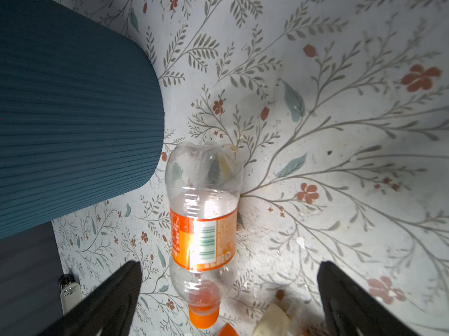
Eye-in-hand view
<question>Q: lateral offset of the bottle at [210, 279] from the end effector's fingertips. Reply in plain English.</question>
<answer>Measured sideways from the fingers, the position of the bottle at [210, 279] is 1.4 cm left.</answer>
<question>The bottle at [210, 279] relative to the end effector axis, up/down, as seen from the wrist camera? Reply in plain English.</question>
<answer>The vertical component of the bottle at [210, 279]'s offset from the gripper axis, in the wrist image, is 5.2 cm down.</answer>
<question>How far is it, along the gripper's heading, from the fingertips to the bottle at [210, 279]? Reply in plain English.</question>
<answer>Counting only the direction the gripper points, the bottle at [210, 279] is ahead of the jaw tips by 3.1 cm.</answer>
